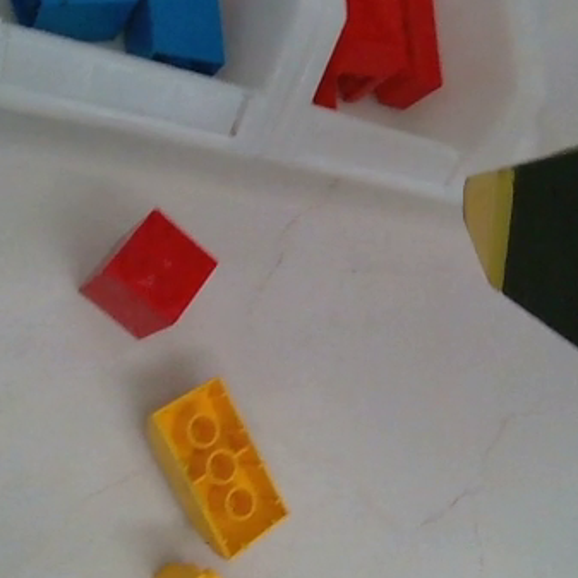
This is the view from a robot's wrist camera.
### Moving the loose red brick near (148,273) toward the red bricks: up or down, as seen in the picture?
Up.

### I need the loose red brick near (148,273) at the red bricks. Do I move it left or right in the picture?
Right.

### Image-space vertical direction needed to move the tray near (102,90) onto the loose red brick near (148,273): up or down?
Down.

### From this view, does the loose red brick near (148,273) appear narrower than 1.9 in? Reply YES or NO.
YES.

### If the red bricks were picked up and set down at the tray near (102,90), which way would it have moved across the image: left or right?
Left.

